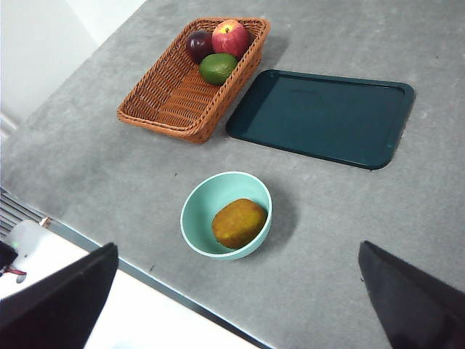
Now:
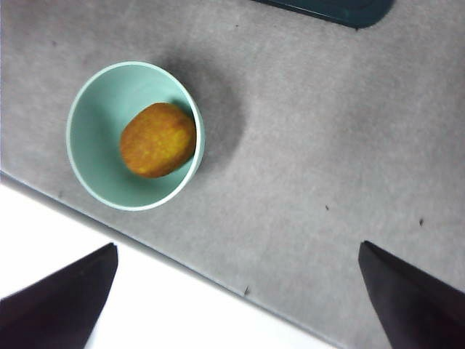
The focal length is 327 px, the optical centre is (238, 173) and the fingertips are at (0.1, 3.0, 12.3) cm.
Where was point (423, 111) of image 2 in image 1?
[423, 215]
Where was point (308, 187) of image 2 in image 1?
[346, 264]
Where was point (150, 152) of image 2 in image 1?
[234, 223]
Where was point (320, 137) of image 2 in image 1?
[352, 230]
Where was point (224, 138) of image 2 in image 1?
[282, 229]
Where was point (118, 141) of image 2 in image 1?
[207, 225]
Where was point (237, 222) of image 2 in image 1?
[290, 290]
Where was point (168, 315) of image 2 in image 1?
out of view
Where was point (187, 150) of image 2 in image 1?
[258, 226]
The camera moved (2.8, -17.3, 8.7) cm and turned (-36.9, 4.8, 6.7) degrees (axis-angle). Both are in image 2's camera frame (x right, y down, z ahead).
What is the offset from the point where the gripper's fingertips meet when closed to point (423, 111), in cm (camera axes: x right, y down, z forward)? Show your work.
Same point in image 1: (423, 215)
Lens distortion: small
Corrected for the turn = (423, 215) rotated by (36.9, -4.8, -6.7) degrees = (404, -34)
Disparity in y = -34 - 111 = -145 px
Pixels from centre = -34 - 173 = -207 px
Depth = (focal length * move down - pixels from centre * move ahead) / disparity = (327 * (-17.3) - (-207) * 8.7) / (-145) = (-5657.1 - (-1800.9)) / (-145) = -3856.2 / (-145) = 26.6 cm
Right of the camera = (x - centre x) * depth / focal length = (423 - 238) * 26.6 / 327 = 15.0 cm
Down from the camera = (y - centre y) * depth / focal length = (111 - 173) * 26.6 / 327 = -5.0 cm
From the fingertips = (right, down, depth) - fingertips = (15.0, -5.0, 26.6) - (0.1, 3.0, 12.3) = (14.9, -8.0, 14.3) cm
If I closed now, would that point be between the fingertips? no
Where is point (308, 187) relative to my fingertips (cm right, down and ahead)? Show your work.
Same point in image 1: (346, 264)
Lens distortion: small
Corrected for the turn = (346, 264) rotated by (36.9, -4.8, -6.7) degrees = (317, 34)
Disparity in y = 34 - 187 = -153 px
Pixels from centre = 34 - 173 = -139 px
Depth = (focal length * move down - pixels from centre * move ahead) / disparity = (327 * (-17.3) - (-139) * 8.7) / (-153) = (-5657.1 - (-1209.3)) / (-153) = -4447.8 / (-153) = 29.1 cm
Right of the camera = (x - centre x) * depth / focal length = (308 - 238) * 29.1 / 327 = 6.2 cm
Down from the camera = (y - centre y) * depth / focal length = (187 - 173) * 29.1 / 327 = 1.2 cm
From the fingertips = (right, down, depth) - fingertips = (6.2, 1.2, 29.1) - (0.1, 3.0, 12.3) = (6.1, -1.8, 16.8) cm
If I closed now, would that point be between the fingertips? no
